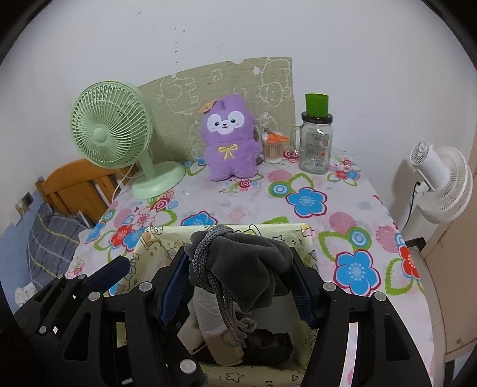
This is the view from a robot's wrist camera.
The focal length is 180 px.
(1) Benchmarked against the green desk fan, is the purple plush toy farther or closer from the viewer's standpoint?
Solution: farther
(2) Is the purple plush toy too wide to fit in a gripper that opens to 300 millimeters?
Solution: no
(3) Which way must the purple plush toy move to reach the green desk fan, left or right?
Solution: left
